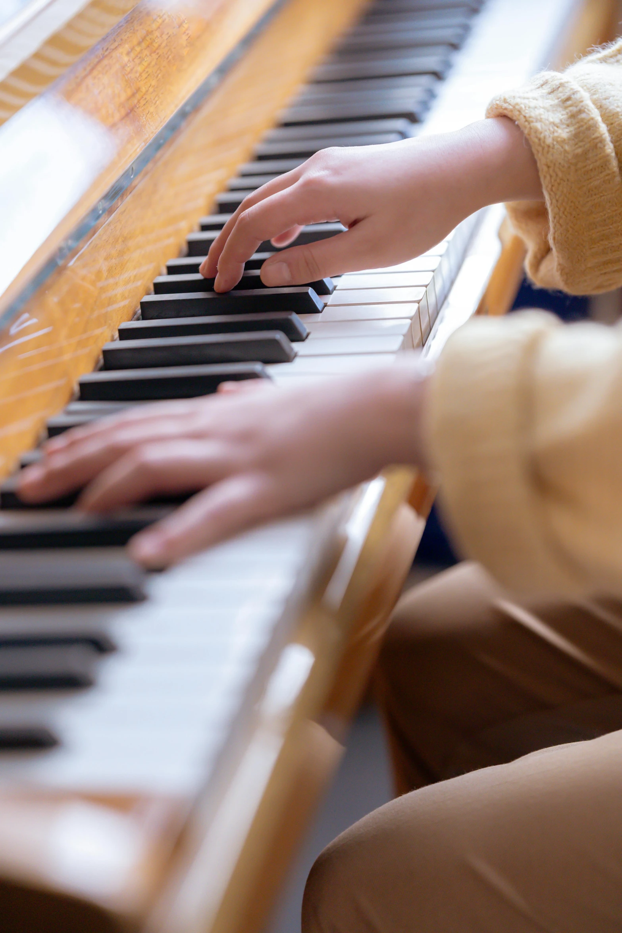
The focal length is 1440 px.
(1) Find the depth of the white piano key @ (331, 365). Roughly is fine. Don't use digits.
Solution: sixty-six centimetres
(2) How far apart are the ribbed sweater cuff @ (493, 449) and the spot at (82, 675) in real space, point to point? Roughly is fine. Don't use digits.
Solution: sixteen centimetres
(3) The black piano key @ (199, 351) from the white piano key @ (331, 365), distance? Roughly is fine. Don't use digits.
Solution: six centimetres
